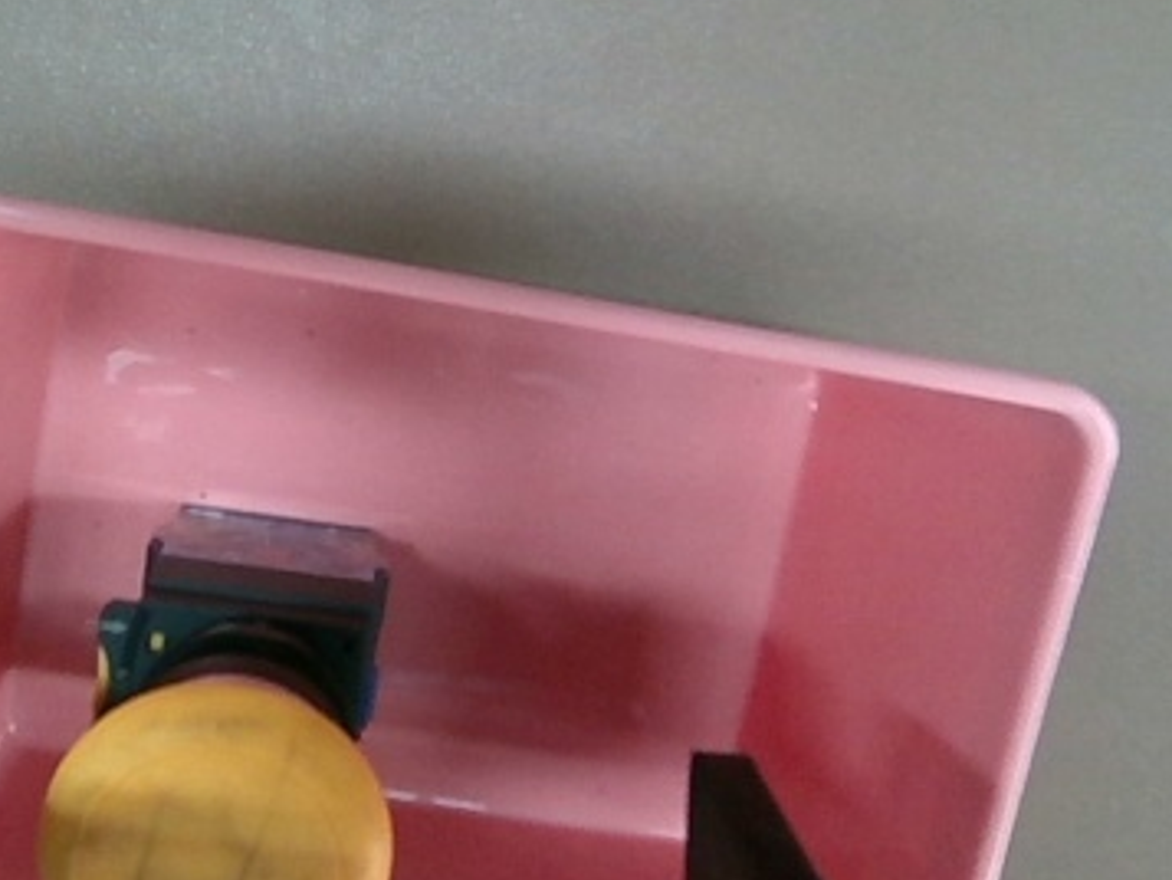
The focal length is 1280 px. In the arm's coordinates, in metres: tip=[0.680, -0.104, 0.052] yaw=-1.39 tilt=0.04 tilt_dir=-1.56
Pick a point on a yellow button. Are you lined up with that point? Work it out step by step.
Yellow button: at (215, 861)
Where the gripper would land: (325, 782)
Offset right in the image ≈ -0.010 m
Offset up in the image ≈ 0.006 m (measured parallel to the ground, though from here the point appears below the landing spot)
Image right, in the arm's axes = (cos(yaw), sin(yaw)) = (cos(-1.39), sin(-1.39)) = (0.180, -0.984)
Image up, in the arm's axes = (-sin(yaw), cos(yaw)) = (0.984, 0.180)
Move = offset right · image right + offset up · image up = -0.010 · (0.180, -0.984) + 0.006 · (0.984, 0.180) = (0.004, 0.011) m
Goal = tip + move = (0.680, -0.104) + (0.004, 0.011) = (0.684, -0.093) m
Length of the move = √(0.004² + 0.011²) = 0.012 m
Lined up (within 0.02 m)? 0.012 < 0.02, so yes
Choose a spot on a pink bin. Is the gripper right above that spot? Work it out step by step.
Pink bin: at (927, 513)
Where the gripper would land: (325, 782)
Offset right in the image ≈ 0.086 m
Offset up in the image ≈ 0.029 m
Image right, in the arm's axes = (cos(yaw), sin(yaw)) = (cos(-1.39), sin(-1.39)) = (0.180, -0.984)
Image up, in the arm's axes = (-sin(yaw), cos(yaw)) = (0.984, 0.180)
Move = offset right · image right + offset up · image up = 0.086 · (0.180, -0.984) + 0.029 · (0.984, 0.180) = (0.044, -0.079) m
Goal = tip + move = (0.680, -0.104) + (0.044, -0.079) = (0.724, -0.183) m
Length of the move = √(0.044² + (-0.079)²) = 0.090 m
Lined up (within 0.02 m)? 0.090 ≥ 0.02, so no
